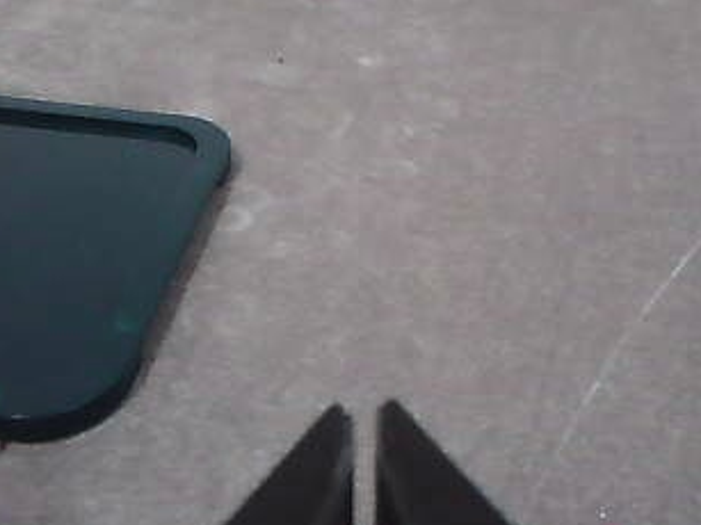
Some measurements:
- proximity winner the spot at pixel column 122, row 1 vs the spot at pixel column 236, row 94: The spot at pixel column 236, row 94.
- proximity winner the spot at pixel column 213, row 174 vs the spot at pixel column 382, row 361: The spot at pixel column 382, row 361.
- proximity winner the spot at pixel column 259, row 126 vs the spot at pixel column 530, row 55: The spot at pixel column 259, row 126.
- the spot at pixel column 30, row 183 z-depth: 36 cm.
- distance between the spot at pixel column 382, row 361 and the spot at pixel column 30, row 183: 15 cm.
